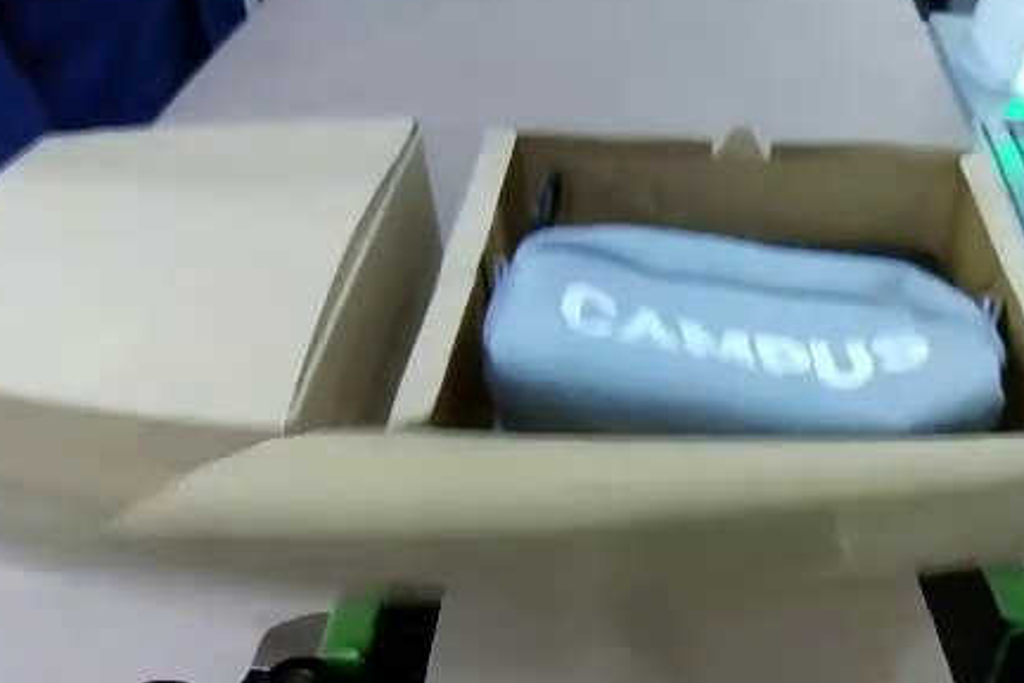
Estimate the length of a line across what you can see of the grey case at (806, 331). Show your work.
Actual span ≈ 20.7 cm
Opposite edges: (482, 327), (999, 334)
Span in the image = √((999 − 482)² + (334 − 327)²) = 517 px
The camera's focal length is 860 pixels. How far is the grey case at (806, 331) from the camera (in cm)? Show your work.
Depth = focal length × actual span ÷ span in the image = 860 × 20.7 ÷ 517 = 34.4 cm
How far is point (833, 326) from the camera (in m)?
0.339
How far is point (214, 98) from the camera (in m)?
0.602
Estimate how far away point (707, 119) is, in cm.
56.7
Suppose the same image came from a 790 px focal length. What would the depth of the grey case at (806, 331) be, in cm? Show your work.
Depth = focal length × actual span ÷ span in the image = 790 × 20.7 ÷ 517 = 31.6 cm
